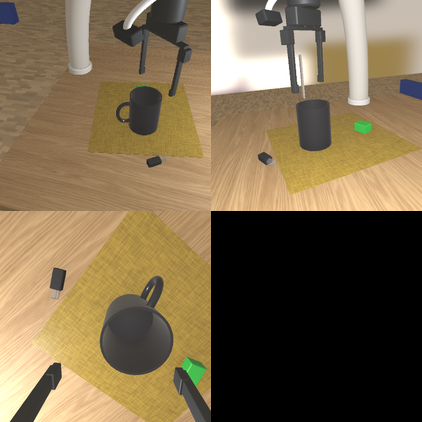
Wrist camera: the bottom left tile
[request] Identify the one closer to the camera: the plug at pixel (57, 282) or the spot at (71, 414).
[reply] The plug at pixel (57, 282)
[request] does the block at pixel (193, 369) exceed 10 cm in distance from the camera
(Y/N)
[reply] Y
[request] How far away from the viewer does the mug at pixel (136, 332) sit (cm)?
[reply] Roughly 29.2 cm
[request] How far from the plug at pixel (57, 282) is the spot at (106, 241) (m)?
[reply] Roughly 0.097 m
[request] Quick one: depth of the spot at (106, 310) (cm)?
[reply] Roughly 29.0 cm
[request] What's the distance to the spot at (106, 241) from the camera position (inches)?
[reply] Roughly 10.4 in
